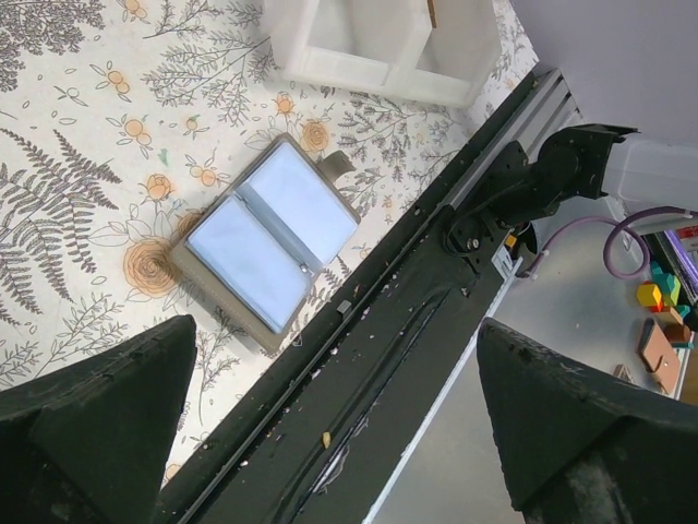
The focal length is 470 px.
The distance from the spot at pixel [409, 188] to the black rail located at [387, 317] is 14cm.
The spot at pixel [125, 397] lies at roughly 10cm from the camera.
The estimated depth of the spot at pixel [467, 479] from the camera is 47cm.
